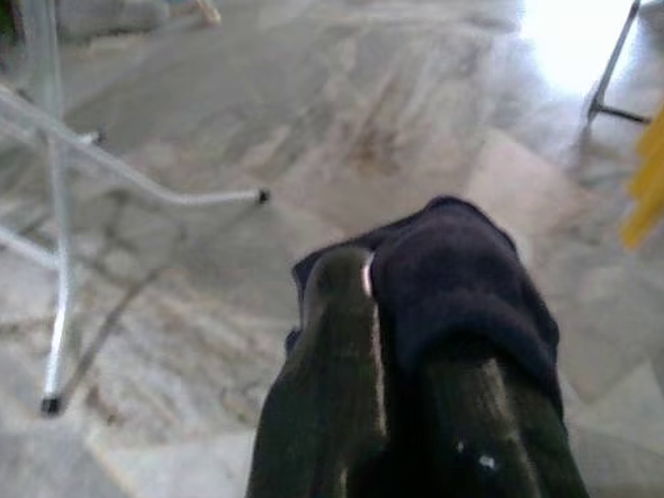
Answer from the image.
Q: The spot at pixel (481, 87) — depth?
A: about 141.6 cm
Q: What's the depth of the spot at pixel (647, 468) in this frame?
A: about 78.6 cm
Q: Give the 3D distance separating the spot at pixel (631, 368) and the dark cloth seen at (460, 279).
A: about 95.2 cm
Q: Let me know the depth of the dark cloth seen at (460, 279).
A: about 6.7 cm
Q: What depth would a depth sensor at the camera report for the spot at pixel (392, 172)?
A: about 120.9 cm
